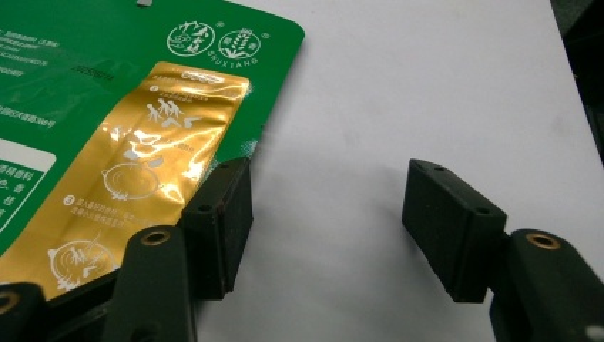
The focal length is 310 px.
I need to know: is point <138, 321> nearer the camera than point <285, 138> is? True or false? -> True.
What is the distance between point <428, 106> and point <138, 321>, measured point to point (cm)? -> 13.1 cm.
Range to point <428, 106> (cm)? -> 13.6 cm.
